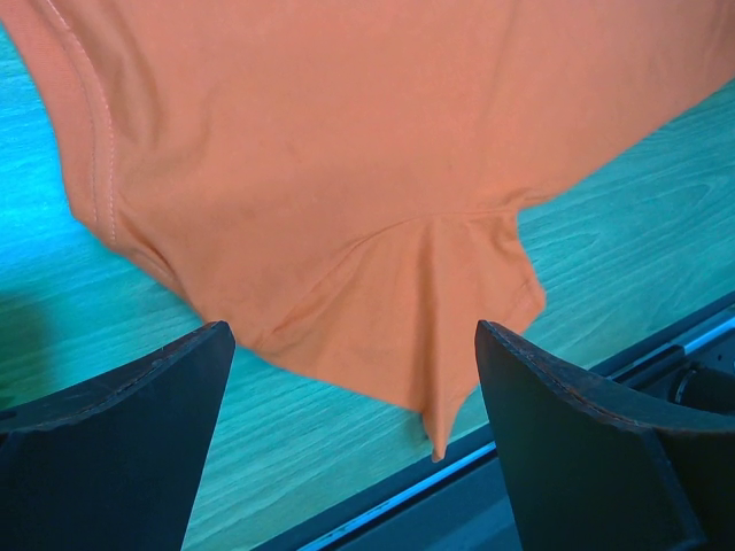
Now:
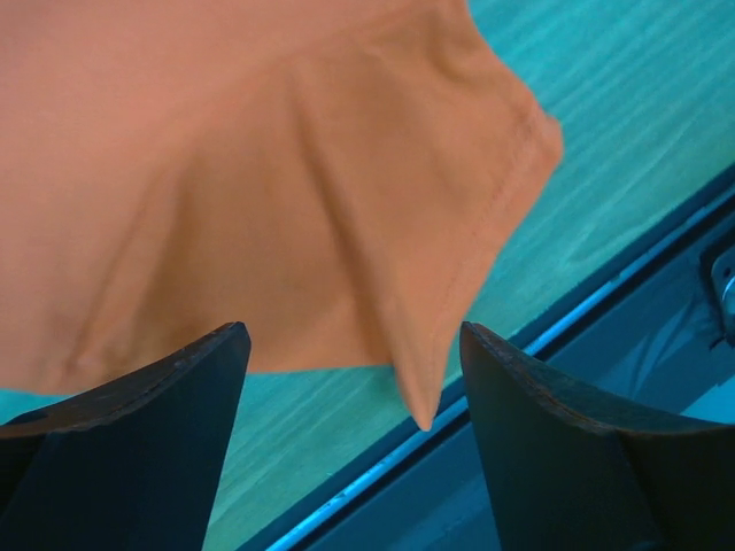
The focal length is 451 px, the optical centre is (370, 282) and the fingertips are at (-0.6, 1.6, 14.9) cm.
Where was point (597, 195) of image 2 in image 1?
[558, 340]
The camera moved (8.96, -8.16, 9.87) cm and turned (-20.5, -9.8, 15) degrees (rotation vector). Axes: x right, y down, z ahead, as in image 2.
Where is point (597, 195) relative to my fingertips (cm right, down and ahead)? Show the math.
Match in image 1: (558, 340)
Lens distortion: small
With the camera's turn undone = (558, 340) rotated by (20.5, 9.8, -15) degrees = (654, 106)
Parallax in y = 106 - 195 = -89 px
Pixels from centre = 106 - 282 = -176 px
Depth = (focal length · move down - pixels from centre · move ahead) / parallax = (451 · (-8.16) - (-176) · 9.87) / (-89) = (-3680.16 - (-1737.12)) / (-89) = -1943.04 / (-89) = 21.8 cm
Right of the camera = (x - centre x) · depth / focal length = (597 - 370) · 21.8 / 451 = 11.0 cm
Down from the camera = (y - centre y) · depth / focal length = (195 - 282) · 21.8 / 451 = -4.2 cm
From the fingertips = (right, down, depth) - fingertips = (11.0, -4.2, 21.8) - (-0.6, 1.6, 14.9) = (11.6, -5.8, 6.9) cm
Is that point where the fingertips would close? no
